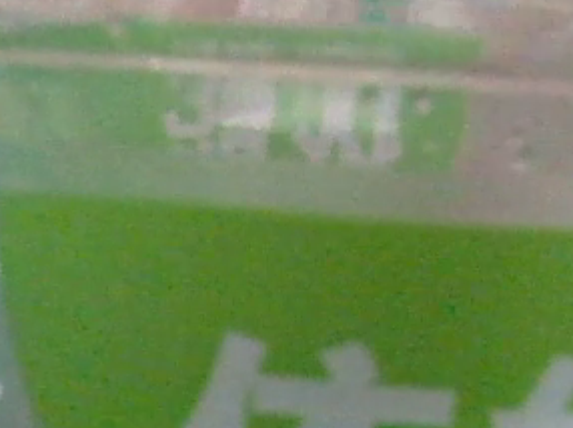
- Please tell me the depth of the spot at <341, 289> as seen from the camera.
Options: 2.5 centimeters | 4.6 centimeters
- 4.6 centimeters
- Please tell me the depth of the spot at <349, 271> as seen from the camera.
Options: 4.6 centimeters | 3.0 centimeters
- 4.6 centimeters
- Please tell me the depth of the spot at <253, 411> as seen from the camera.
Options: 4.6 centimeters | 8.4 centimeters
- 4.6 centimeters
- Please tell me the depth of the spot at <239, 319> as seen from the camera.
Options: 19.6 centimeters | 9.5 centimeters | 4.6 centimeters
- 4.6 centimeters
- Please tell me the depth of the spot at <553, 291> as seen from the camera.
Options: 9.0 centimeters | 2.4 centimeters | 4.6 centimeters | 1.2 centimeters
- 4.6 centimeters
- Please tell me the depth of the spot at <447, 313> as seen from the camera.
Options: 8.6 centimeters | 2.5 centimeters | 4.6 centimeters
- 4.6 centimeters
